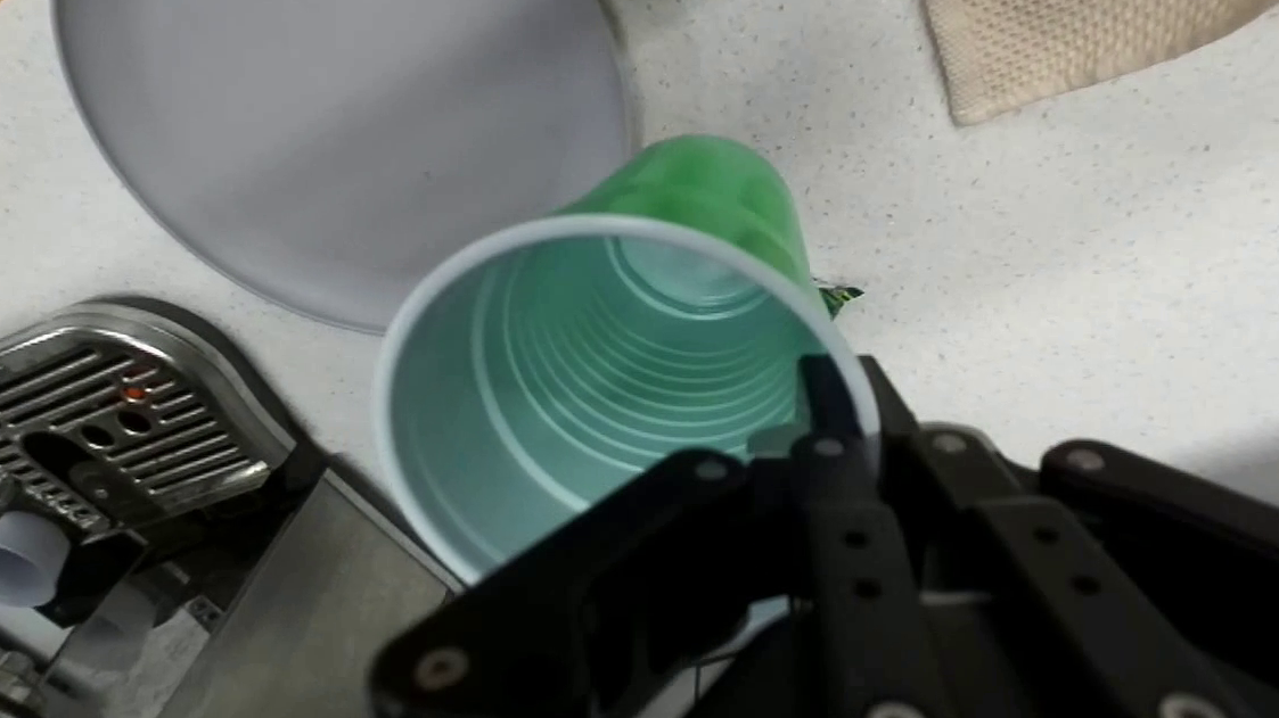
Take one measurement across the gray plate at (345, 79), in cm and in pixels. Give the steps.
Actual size ≈ 25.2 cm
Edge pixels: (89, 125), (626, 125)
Size in the image = 626 - 89 = 537 px
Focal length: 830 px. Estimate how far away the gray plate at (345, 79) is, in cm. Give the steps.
Depth = focal length × actual size / size in the image = 830 × 25.2 / 537 = 38.9 cm
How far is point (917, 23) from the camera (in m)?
0.36
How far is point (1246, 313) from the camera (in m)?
0.45
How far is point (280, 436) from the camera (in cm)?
51.1
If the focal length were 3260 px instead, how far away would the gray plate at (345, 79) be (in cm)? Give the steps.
Depth = focal length × actual size / size in the image = 3260 × 25.2 / 537 = 153.0 cm
